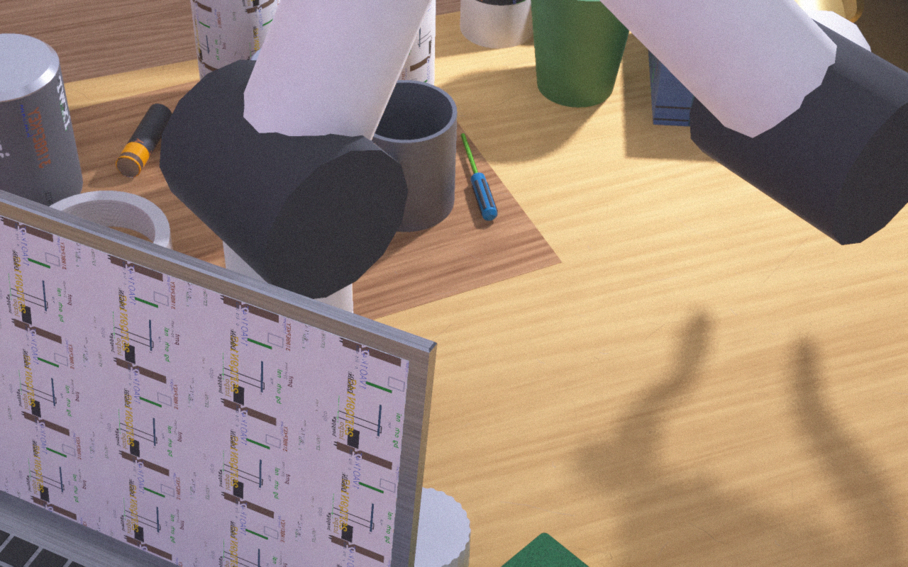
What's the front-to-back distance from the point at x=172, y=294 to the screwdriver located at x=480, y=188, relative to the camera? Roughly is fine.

35 centimetres.

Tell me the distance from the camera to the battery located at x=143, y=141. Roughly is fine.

103 centimetres.

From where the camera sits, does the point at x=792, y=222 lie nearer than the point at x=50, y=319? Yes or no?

No.

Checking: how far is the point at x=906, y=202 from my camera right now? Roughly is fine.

75 centimetres.

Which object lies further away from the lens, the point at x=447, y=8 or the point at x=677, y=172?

The point at x=447, y=8.

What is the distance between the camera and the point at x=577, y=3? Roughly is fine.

103 centimetres.

